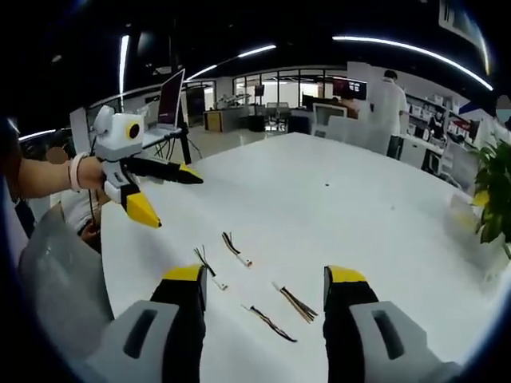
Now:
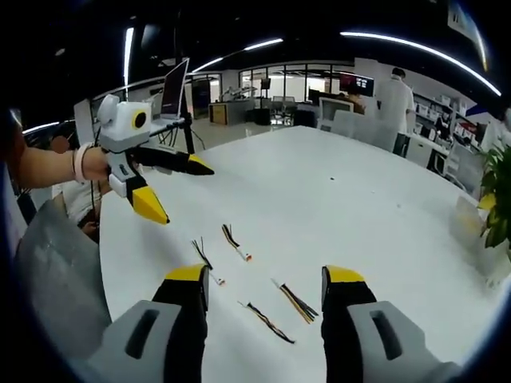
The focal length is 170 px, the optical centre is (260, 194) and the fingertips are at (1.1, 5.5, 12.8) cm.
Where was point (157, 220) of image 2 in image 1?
[150, 224]
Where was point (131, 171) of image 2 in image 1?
[125, 178]
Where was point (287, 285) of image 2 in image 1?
[287, 288]
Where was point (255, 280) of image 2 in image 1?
[256, 284]
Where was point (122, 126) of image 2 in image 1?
[117, 136]
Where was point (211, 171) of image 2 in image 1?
[200, 180]
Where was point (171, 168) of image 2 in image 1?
[162, 178]
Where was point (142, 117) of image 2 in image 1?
[136, 128]
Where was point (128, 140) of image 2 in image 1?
[123, 149]
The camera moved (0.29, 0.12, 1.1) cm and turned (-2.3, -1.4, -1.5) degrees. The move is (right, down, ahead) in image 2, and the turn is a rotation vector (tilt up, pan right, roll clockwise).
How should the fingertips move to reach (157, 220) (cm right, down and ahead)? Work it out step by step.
In image 1: (150, 224)
Lens distortion: too large to triangulate
Depth by eye: about 14.7 cm
Right of the camera: about -10.4 cm
Down from the camera: about 2.6 cm
Offset = (right, down, depth) - fingertips = (-10.4, 2.6, 14.7) - (1.1, 5.5, 12.8) = (-11.5, -2.9, 1.9) cm
Would the fingertips close on that exact spot? no
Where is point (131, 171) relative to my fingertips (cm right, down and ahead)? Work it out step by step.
In image 1: (125, 178)
Lens distortion: too large to triangulate
Depth by eye: about 16.2 cm
Right of the camera: about -15.9 cm
Down from the camera: about -2.9 cm
Offset = (right, down, depth) - fingertips = (-15.9, -2.9, 16.2) - (1.1, 5.5, 12.8) = (-17.0, -8.4, 3.4) cm
Would the fingertips close on that exact spot? no
